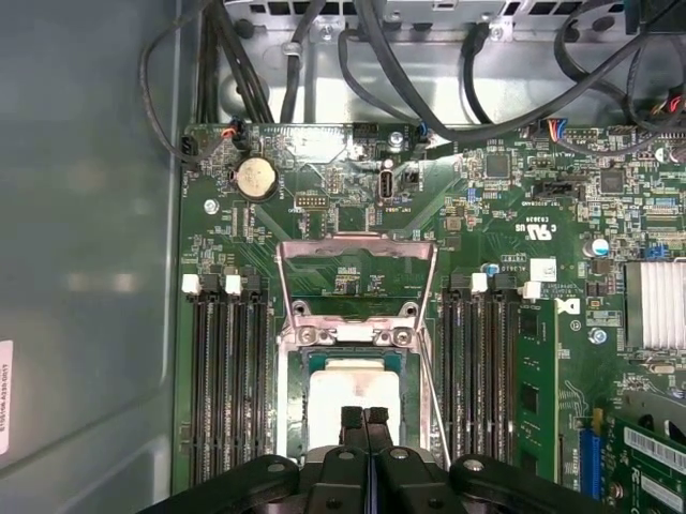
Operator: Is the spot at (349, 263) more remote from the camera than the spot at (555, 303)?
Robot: Yes.
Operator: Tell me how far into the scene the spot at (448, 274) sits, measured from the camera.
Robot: 21.3 cm.
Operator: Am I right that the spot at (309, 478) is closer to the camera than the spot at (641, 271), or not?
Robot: Yes.
